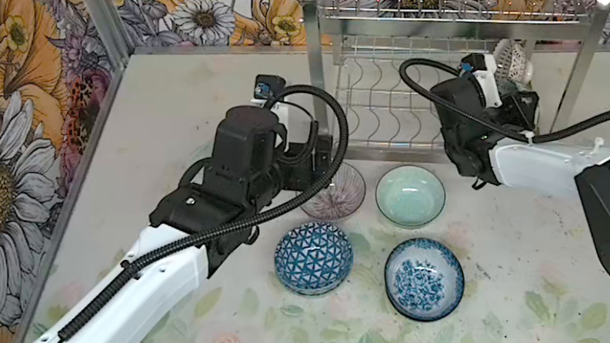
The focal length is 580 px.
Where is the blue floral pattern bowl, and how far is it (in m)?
(424, 281), 0.880 m
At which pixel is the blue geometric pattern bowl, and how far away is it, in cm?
(313, 258), 90.7 cm
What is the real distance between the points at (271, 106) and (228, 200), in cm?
12.8
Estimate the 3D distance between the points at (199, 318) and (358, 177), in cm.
32.2
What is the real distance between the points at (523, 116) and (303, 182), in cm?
35.5
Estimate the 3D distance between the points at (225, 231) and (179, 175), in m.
0.538
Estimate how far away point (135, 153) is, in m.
1.075
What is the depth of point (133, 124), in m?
1.100
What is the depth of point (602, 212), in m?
0.564
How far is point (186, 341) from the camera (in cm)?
85.4
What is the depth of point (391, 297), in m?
0.838
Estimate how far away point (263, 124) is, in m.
0.614
